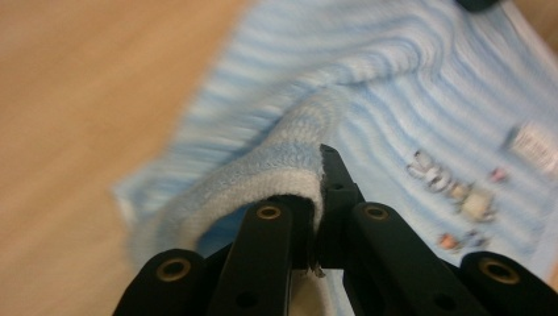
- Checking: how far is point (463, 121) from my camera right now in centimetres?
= 19.9
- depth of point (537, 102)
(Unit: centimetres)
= 20.7
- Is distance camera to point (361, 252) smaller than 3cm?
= nope
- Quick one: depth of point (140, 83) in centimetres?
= 20.4
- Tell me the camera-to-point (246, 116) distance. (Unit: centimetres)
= 19.0
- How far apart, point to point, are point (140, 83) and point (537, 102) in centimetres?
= 28.9
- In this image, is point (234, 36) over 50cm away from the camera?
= nope
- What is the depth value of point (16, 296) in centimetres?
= 15.6
